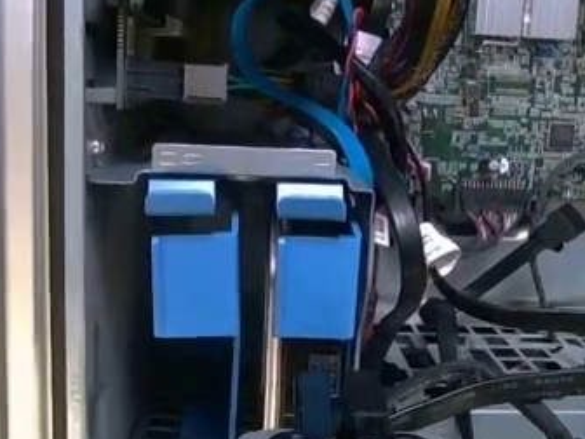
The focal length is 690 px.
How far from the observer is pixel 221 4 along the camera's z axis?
23.8cm

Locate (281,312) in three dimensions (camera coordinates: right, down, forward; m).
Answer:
(-0.003, 0.023, 0.171)

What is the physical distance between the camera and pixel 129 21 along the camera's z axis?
174 millimetres

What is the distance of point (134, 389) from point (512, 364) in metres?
0.152

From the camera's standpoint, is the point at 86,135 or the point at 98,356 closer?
the point at 86,135

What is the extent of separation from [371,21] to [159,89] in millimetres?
120

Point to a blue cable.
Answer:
(336, 131)

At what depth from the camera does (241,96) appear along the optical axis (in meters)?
0.225

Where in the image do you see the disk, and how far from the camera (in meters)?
[194,258], 0.167 meters

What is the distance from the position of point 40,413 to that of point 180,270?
8.29 inches

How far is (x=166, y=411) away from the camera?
0.899ft

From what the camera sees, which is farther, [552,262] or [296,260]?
[552,262]

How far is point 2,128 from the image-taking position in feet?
1.012

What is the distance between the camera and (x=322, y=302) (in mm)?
172

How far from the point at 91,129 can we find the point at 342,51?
0.091 meters

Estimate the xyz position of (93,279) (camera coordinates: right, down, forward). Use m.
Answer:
(-0.049, 0.015, 0.169)

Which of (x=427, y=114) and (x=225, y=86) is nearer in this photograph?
(x=225, y=86)

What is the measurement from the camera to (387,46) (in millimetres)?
238

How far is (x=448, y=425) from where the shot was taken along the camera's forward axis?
9.58 inches
